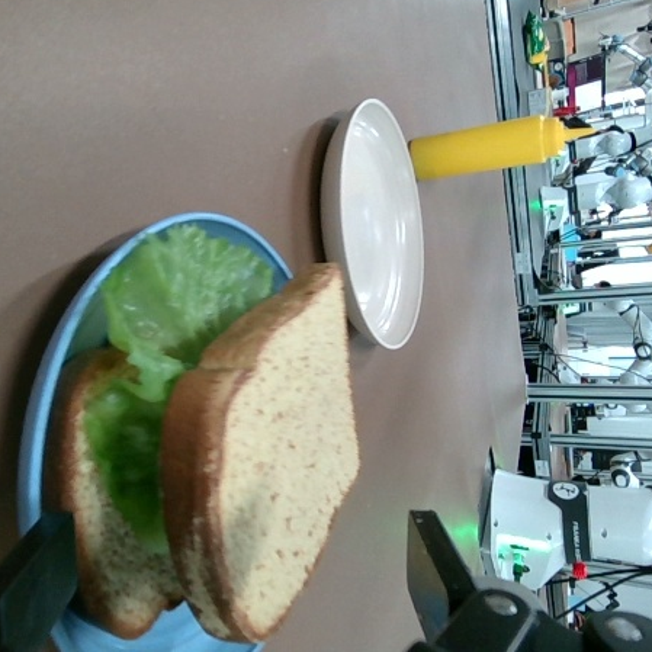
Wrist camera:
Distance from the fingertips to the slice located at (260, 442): 3 cm.
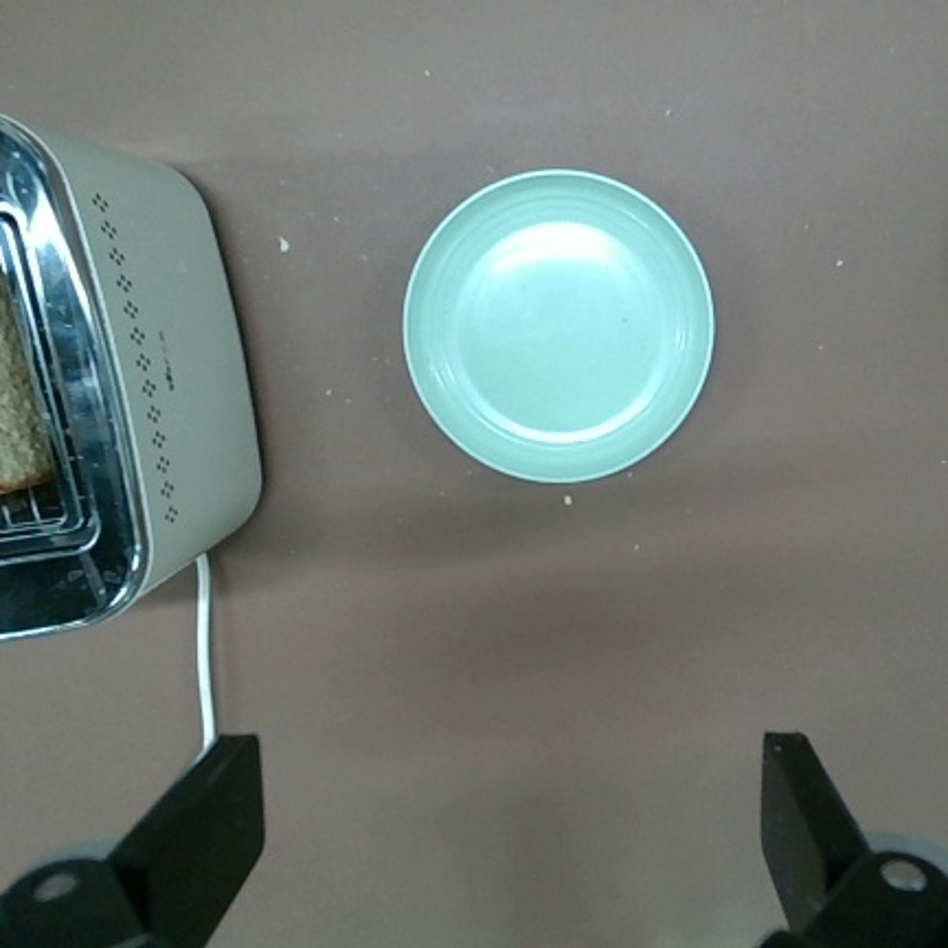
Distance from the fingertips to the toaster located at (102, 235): 36 cm.
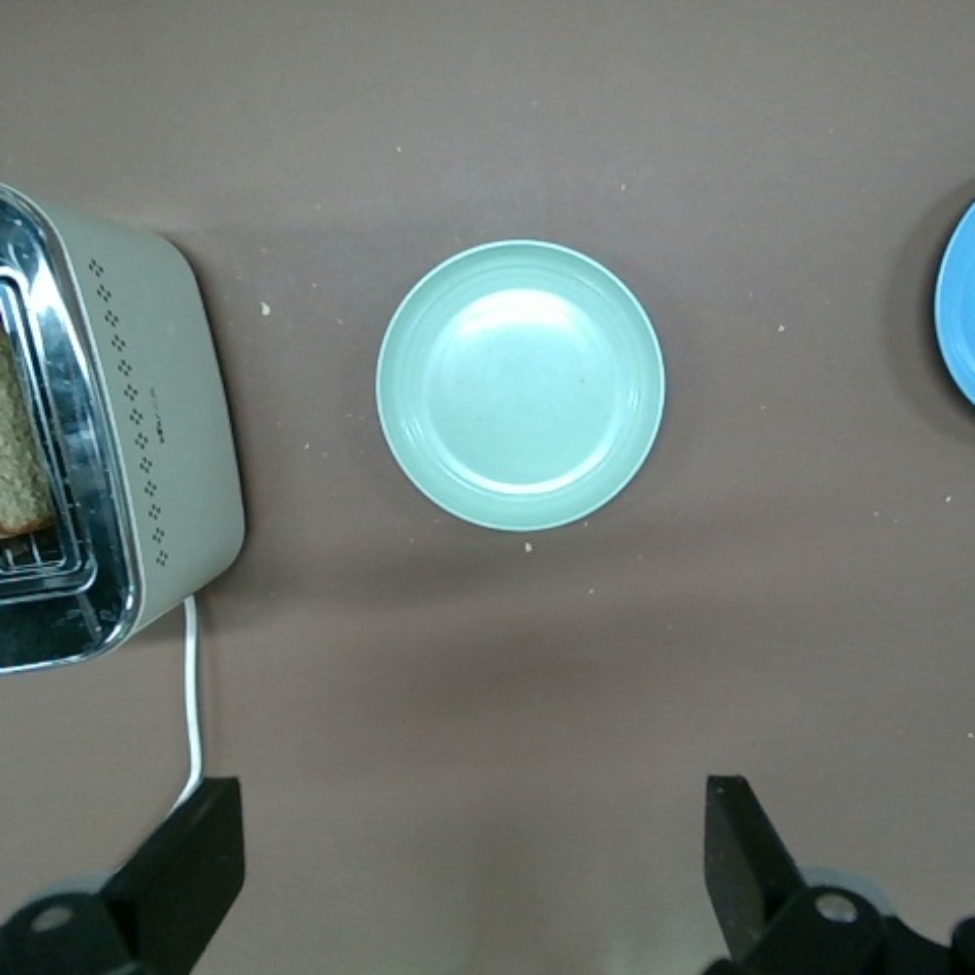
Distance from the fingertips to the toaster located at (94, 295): 36 cm.
